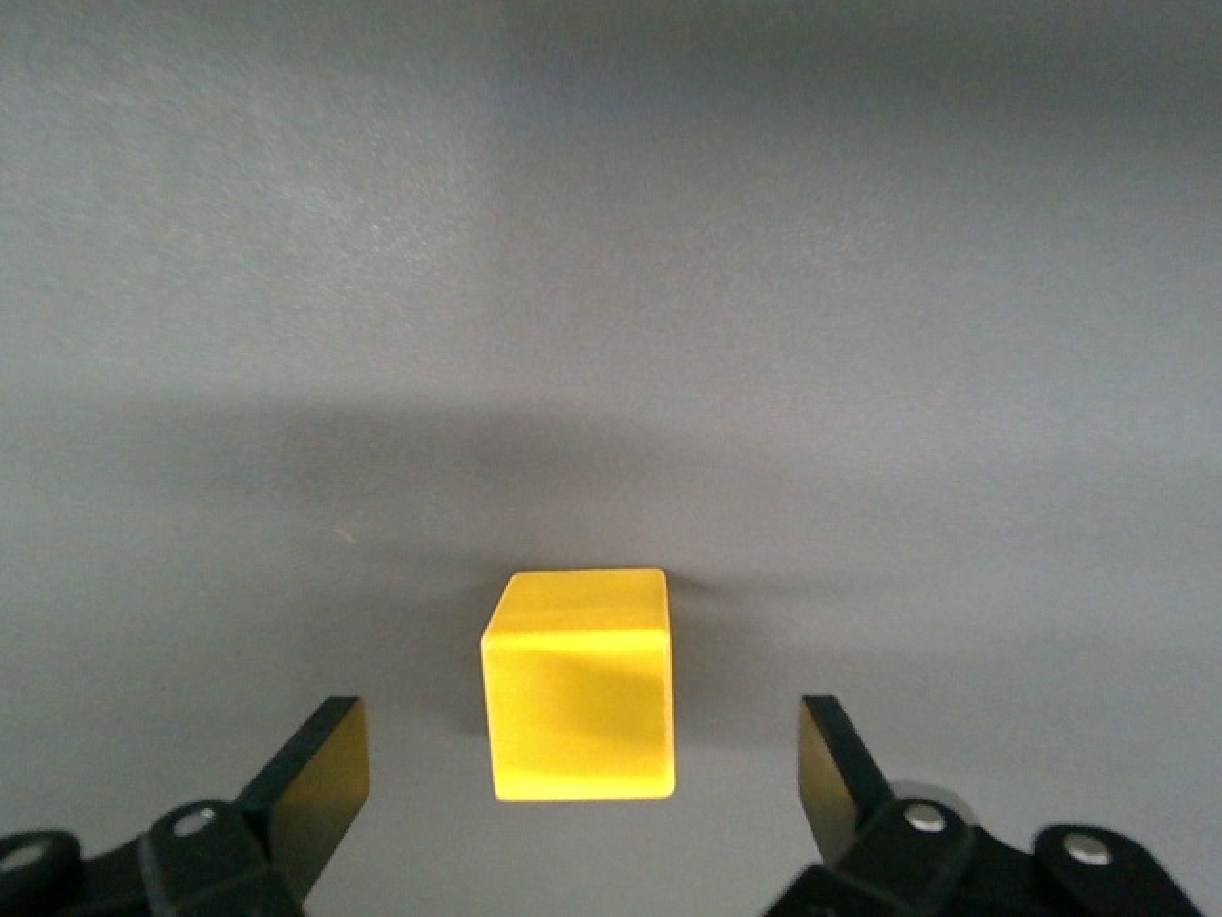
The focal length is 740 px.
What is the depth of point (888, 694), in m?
0.249
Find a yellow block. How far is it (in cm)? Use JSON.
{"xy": [581, 690], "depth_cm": 19.5}
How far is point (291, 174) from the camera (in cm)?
21.8
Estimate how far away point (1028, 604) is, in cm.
24.2
